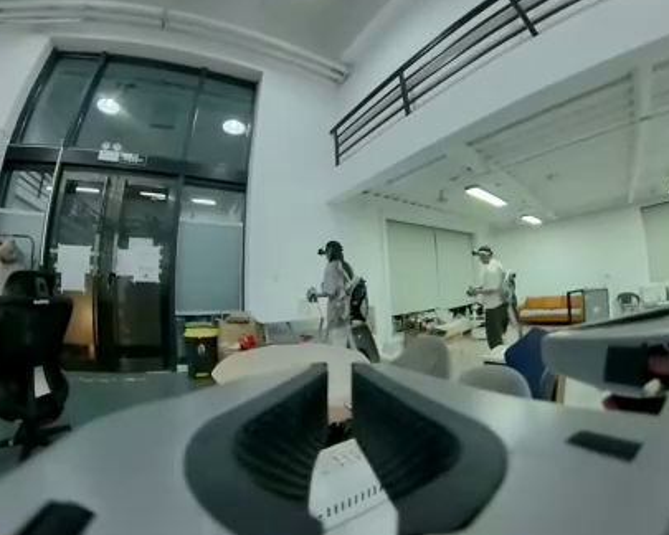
From the camera, how far is the point at <339, 461>?
A. 0.22 meters
B. 0.33 meters
B
Is the camera more than 5 meters away from the point at <311, 260>?
A. No
B. Yes
A
is the point at <544, 131> more distant from the lens than the point at <154, 119>
A. No
B. Yes
A
Distance of the point at <132, 316> from the lens?
A. 1.54 meters
B. 6.56 meters
C. 2.50 meters
D. 4.05 meters
C
Please determine how far apart the point at <154, 119> and the point at <232, 80> are.
A. 2.88 meters
B. 0.68 meters
C. 1.40 meters
C
Where along the depth axis is the point at <232, 80>, counting from the camera?
A. 0.83 meters
B. 1.62 meters
C. 0.43 meters
D. 3.16 meters
D
